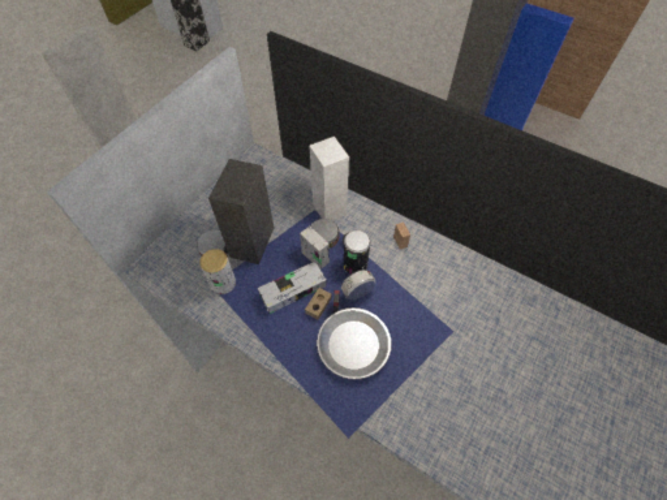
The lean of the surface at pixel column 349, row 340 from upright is 90°.
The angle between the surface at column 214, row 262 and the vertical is 88°.
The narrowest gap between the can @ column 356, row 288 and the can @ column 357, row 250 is 2.5 cm.
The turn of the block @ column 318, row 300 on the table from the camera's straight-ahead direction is 29°.
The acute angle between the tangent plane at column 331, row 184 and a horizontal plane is 90°.
